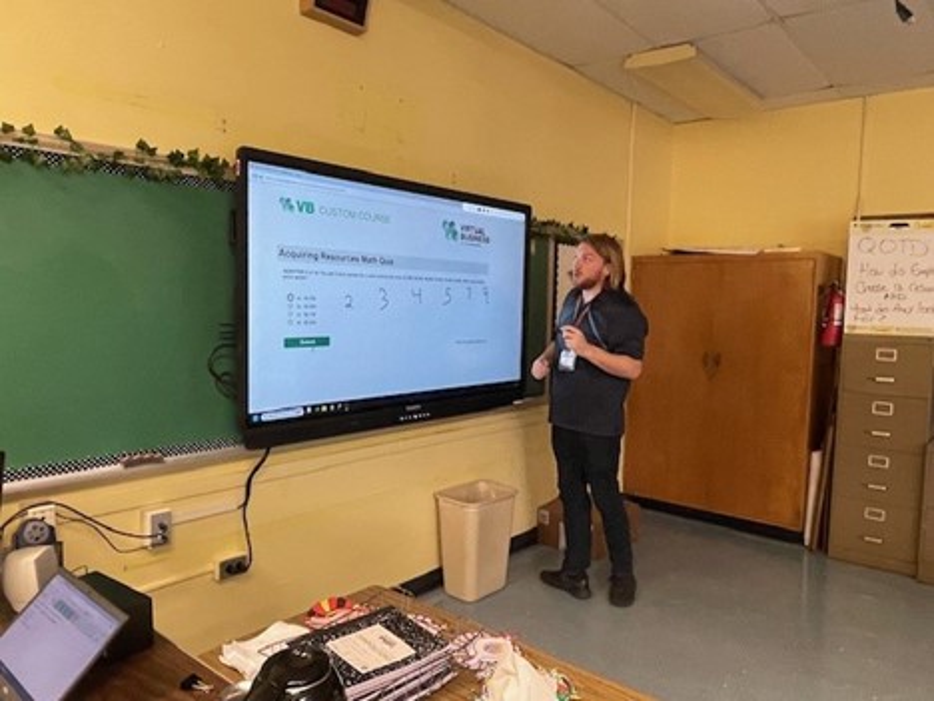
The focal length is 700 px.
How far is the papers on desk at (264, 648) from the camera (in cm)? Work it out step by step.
Edges: (243, 678), (306, 626)
Real size: about 17.6 cm
Apparent size = sqrt((306 - 243)^2 + (678 - 626)^2) = 82 px
Depth = focal length * real size / apparent size = 700 * 17.6 / 82 = 150.2 cm
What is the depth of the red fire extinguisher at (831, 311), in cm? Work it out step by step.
Edges: (837, 283), (828, 348)
Real size: about 36.5 cm
Apparent size = sqrt((837 - 828)^2 + (348 - 283)^2) = 66 px
Depth = focal length * real size / apparent size = 700 * 36.5 / 66 = 387.1 cm
